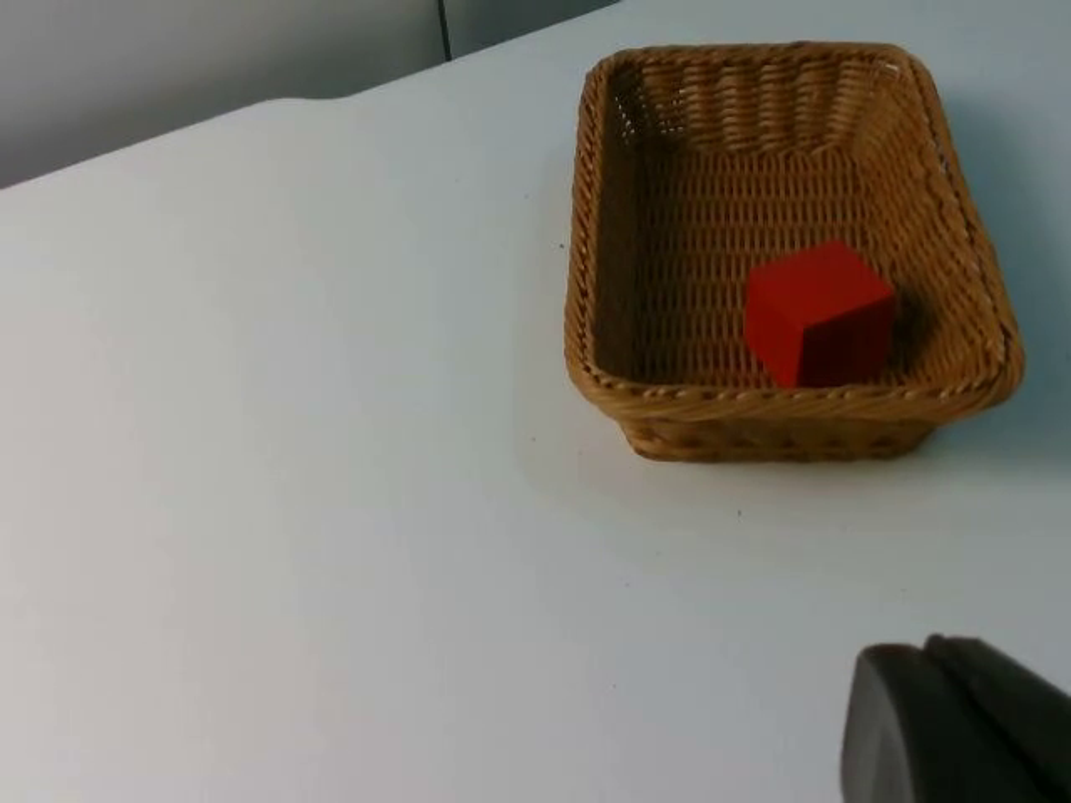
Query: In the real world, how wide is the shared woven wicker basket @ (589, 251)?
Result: The breadth of the shared woven wicker basket @ (589, 251) is about 0.202 meters.
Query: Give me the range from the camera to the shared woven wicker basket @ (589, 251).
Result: The camera is separated from the shared woven wicker basket @ (589, 251) by 0.514 meters.
